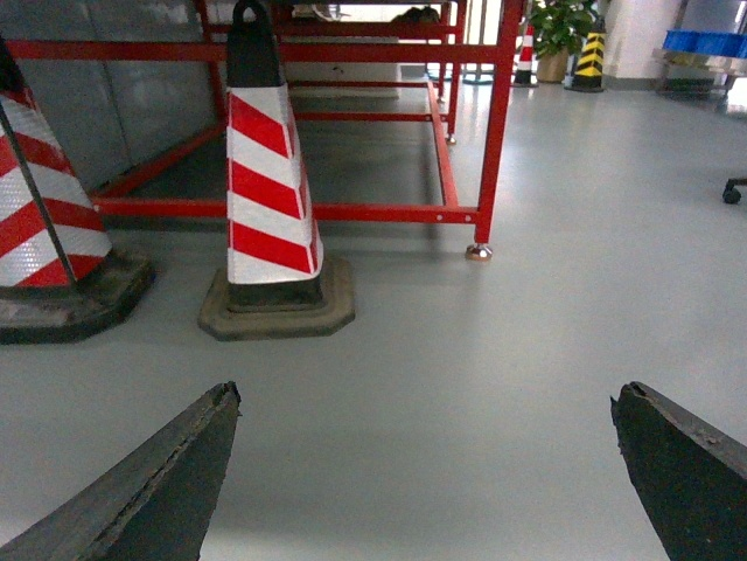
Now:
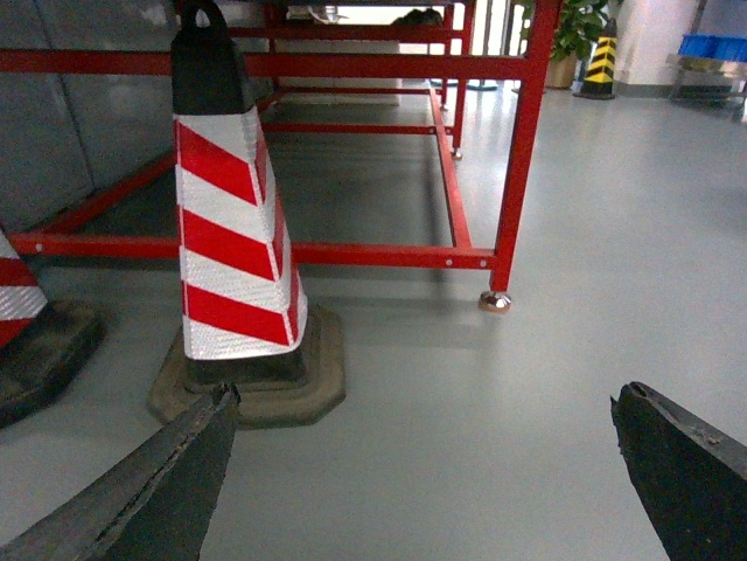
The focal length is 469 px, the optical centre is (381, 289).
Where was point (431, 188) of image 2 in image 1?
[428, 168]
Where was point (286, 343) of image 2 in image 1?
[308, 271]
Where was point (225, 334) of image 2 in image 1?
[261, 263]
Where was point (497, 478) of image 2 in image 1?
[474, 369]
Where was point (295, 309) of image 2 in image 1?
[315, 246]
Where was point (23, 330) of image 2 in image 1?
[97, 265]
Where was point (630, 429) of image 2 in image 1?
on the gripper
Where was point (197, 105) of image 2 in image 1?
[245, 80]
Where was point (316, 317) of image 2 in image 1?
[330, 262]
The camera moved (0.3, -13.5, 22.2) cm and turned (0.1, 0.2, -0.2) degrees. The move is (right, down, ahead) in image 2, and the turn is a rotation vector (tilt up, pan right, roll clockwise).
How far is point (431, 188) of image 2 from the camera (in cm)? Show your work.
Same point in image 1: (428, 168)
Lens distortion: small
Without the rotation = (428, 168) rotated by (-0.1, -0.2, 0.2) degrees = (427, 169)
Disparity in y = 169 - 188 = -19 px
Pixels from centre = 169 - 289 = -120 px
Depth = (focal length * move down - pixels from centre * move ahead) / disparity = (469 * (-13.5) - (-120) * 22.2) / (-19) = (-6331.5 - (-2664)) / (-19) = -3667.5 / (-19) = 193.0 cm
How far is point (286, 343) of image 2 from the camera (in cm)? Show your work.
Same point in image 1: (308, 271)
Lens distortion: small
Without the rotation = (308, 271) rotated by (-0.1, -0.2, 0.2) degrees = (306, 272)
Disparity in y = 272 - 343 = -71 px
Pixels from centre = 272 - 289 = -17 px
Depth = (focal length * move down - pixels from centre * move ahead) / disparity = (469 * (-13.5) - (-17) * 22.2) / (-71) = (-6331.5 - (-377.4)) / (-71) = -5954.1 / (-71) = 83.9 cm
